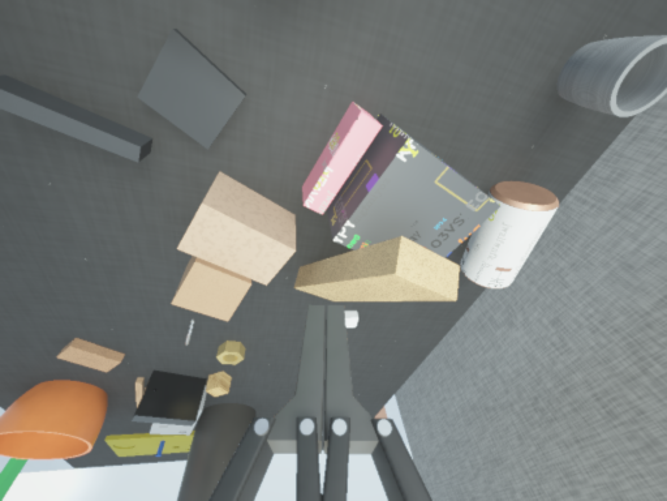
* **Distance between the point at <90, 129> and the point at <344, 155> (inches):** 8.0
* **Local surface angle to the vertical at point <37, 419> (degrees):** 2
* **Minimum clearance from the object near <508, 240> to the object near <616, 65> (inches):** 3.1
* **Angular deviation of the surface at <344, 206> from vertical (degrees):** 0
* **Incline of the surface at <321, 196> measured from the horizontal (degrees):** 0
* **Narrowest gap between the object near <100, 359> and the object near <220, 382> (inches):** 5.8
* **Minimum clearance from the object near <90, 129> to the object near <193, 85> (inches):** 1.1
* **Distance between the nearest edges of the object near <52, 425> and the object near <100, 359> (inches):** 3.1
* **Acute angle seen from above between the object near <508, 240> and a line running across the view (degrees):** 90
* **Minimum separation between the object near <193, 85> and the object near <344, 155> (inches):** 3.2
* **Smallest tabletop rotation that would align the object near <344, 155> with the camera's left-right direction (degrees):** 57
